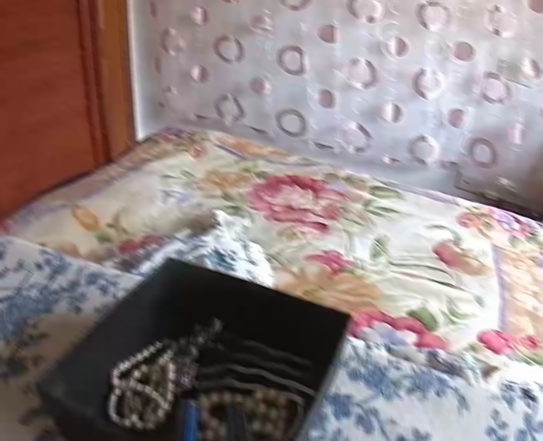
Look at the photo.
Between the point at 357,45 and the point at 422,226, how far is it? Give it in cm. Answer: Approx. 109.8 centimeters.
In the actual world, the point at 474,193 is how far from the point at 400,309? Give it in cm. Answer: Approx. 138.6 centimeters.
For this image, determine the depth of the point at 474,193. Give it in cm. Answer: Approx. 187.9 centimeters.
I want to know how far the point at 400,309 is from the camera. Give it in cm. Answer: Approx. 75.6 centimeters.
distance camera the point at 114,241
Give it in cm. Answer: Approx. 87.5 centimeters.
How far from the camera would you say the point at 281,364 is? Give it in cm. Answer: Approx. 25.0 centimeters.
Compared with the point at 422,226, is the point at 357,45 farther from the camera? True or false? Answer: True.
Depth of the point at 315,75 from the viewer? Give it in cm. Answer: Approx. 192.8 centimeters.
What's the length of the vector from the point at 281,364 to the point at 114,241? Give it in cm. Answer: Approx. 71.8 centimeters.
